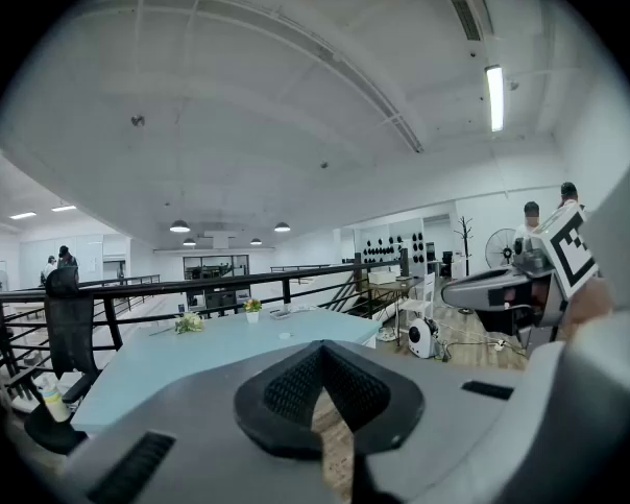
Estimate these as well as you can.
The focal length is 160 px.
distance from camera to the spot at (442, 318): 210.7 centimeters
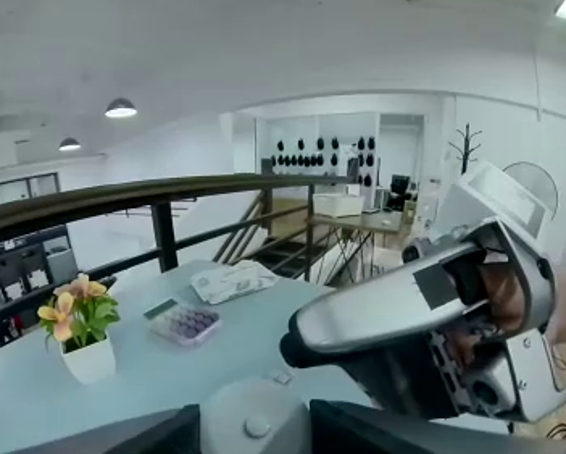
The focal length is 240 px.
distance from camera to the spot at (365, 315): 9.7 centimeters
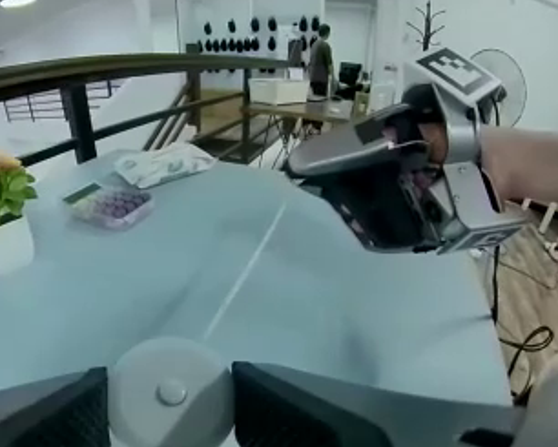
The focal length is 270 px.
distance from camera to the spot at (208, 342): 21.9 centimeters
